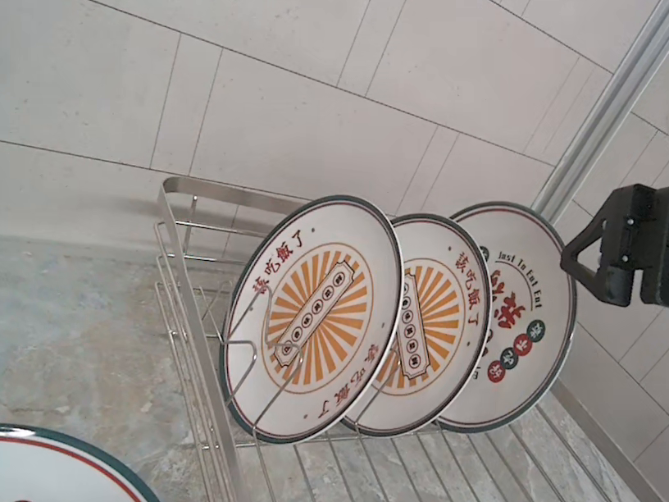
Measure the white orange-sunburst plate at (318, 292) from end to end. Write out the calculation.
True span: about 17.8 cm
Opposite edges: (254, 435), (368, 203)
Span in pixels = sqrt((368 - 254)^2 + (435 - 203)^2) = 258 px
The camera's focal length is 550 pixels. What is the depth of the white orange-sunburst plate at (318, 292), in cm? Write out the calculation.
Depth = focal length * true span / span in pixels = 550 * 17.8 / 258 = 37.9 cm
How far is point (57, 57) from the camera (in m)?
0.436
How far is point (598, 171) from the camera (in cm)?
79.1
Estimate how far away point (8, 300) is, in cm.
42.2
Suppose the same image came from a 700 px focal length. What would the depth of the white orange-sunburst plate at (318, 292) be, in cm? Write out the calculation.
Depth = focal length * true span / span in pixels = 700 * 17.8 / 258 = 48.3 cm
